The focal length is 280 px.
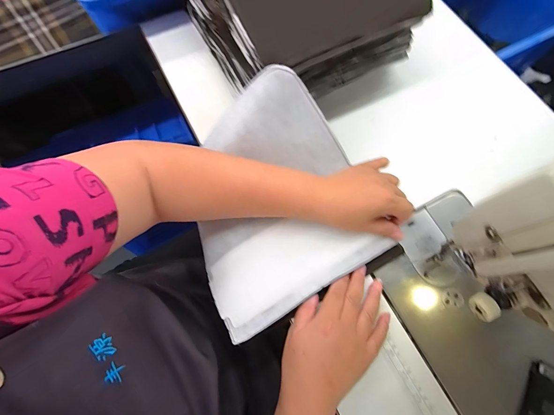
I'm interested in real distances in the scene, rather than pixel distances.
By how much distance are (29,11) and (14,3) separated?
3.5cm

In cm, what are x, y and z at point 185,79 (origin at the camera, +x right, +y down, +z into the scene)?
(-16.0, -22.4, 49.3)

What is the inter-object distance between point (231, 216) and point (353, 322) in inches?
7.39

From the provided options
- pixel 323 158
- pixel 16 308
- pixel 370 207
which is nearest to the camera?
pixel 16 308

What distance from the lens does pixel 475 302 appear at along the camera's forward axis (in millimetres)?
238

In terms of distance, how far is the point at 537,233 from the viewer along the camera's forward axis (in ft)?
0.638

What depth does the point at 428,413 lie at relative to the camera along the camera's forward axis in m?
0.315

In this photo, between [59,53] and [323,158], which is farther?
[59,53]

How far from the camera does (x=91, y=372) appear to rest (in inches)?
7.89

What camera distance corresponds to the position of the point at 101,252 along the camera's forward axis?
25.9 cm

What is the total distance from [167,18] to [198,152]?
351mm

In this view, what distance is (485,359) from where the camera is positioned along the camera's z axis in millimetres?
373

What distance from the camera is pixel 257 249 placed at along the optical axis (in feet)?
1.184

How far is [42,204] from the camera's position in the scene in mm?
205

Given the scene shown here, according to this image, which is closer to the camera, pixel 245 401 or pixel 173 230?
pixel 245 401

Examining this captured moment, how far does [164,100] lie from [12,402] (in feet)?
2.398

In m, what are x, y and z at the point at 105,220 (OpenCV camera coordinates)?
(-0.152, 0.011, 0.250)

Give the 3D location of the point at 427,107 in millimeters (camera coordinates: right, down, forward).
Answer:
(251, -168, 469)

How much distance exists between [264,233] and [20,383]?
250 millimetres

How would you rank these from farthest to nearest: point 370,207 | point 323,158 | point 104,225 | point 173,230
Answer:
1. point 173,230
2. point 323,158
3. point 370,207
4. point 104,225

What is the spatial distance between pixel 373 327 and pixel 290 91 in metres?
0.295

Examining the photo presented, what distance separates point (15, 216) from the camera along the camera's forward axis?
0.188 metres

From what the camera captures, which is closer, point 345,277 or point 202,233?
point 345,277
